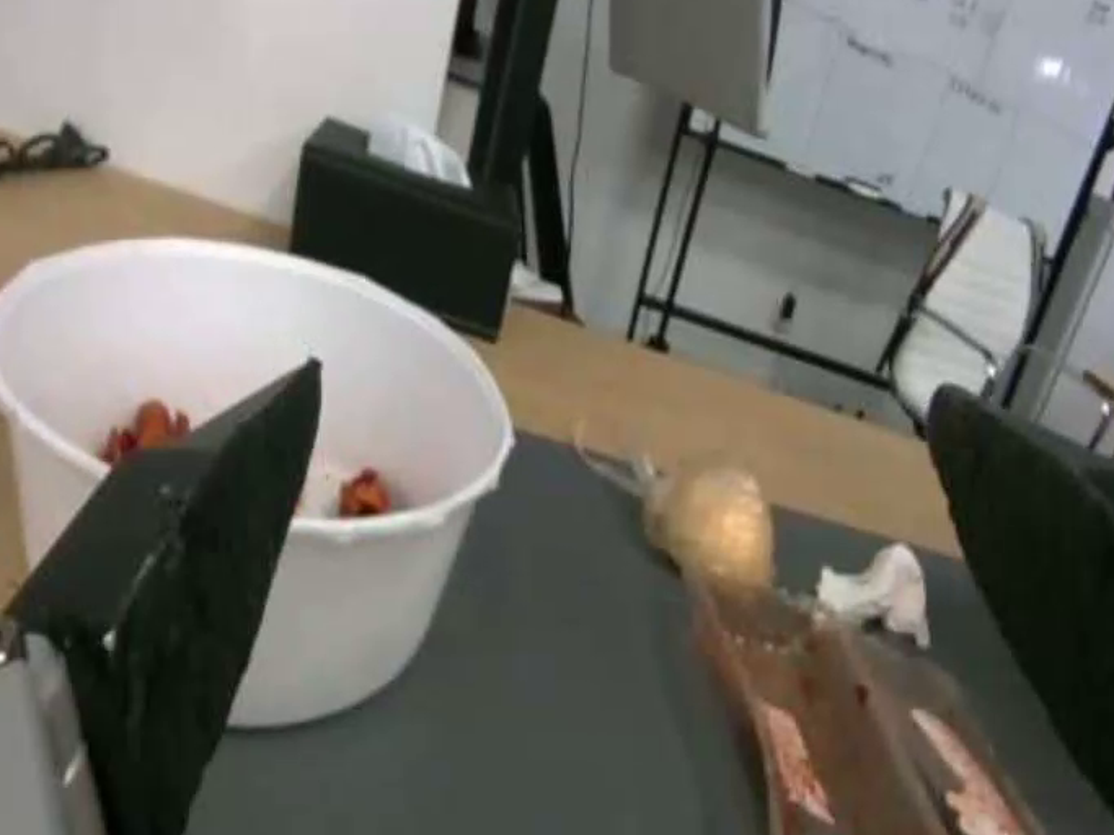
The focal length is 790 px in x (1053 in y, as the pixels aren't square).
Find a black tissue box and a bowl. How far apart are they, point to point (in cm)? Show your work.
Black tissue box: pixel (433, 240), depth ≈ 72.2 cm
Bowl: pixel (101, 330), depth ≈ 40.4 cm
Gap in the image plane ≈ 14.8 cm
Depth gap = 72.2 - 40.4 = 31.8 cm
Total distance = √(gap in the image plane² + depth gap²) = √(14.8² + 31.8²) = 35.1 cm
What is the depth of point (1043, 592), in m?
0.094
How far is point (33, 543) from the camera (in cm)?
32.4
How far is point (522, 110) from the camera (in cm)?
94.8
